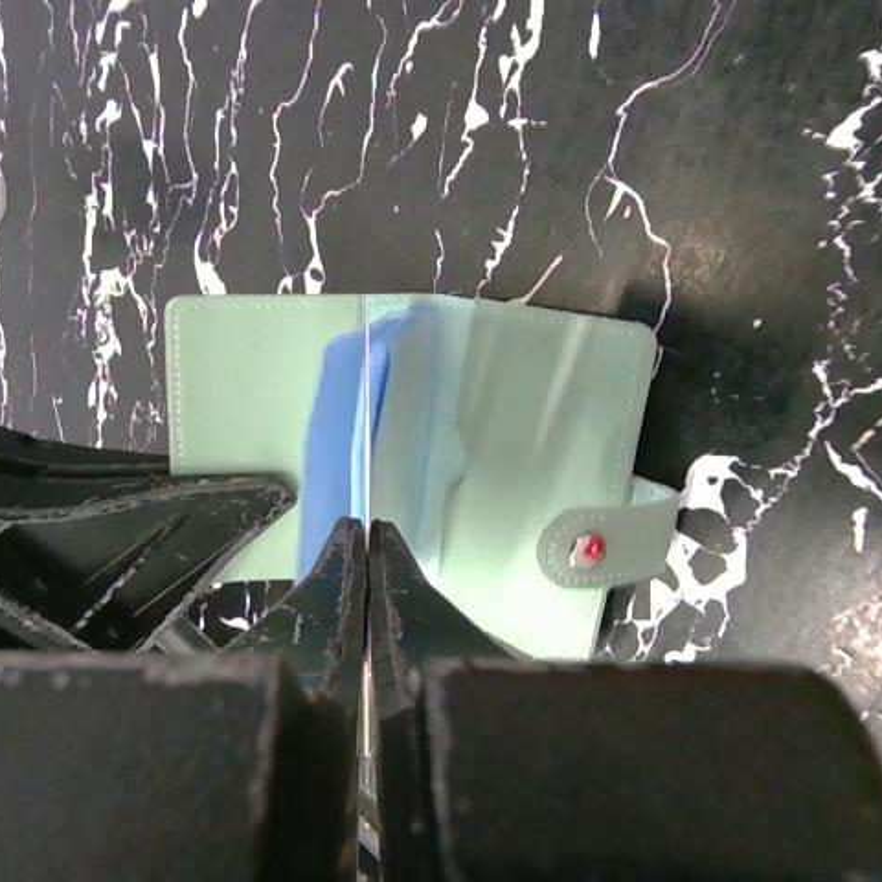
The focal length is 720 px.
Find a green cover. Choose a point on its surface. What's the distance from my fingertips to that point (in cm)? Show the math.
Where the fingertips would meet: pixel (369, 542), depth ~ 14.9 cm
Green cover: pixel (531, 408), depth ~ 20.8 cm
Ahead = object depth - fingertip depth = 20.8 - 14.9 = 5.9 cm
Right of the fingertips ~ 4.6 cm
Down from the fingertips ~ -3.1 cm
Distance = sqrt(ahead**2 + right**2 + down**2) = sqrt(5.9**2 + 4.6**2 + (-3.1)**2) = 8.1 cm
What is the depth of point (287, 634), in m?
0.089
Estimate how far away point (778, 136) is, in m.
0.164
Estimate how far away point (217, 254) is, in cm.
30.1
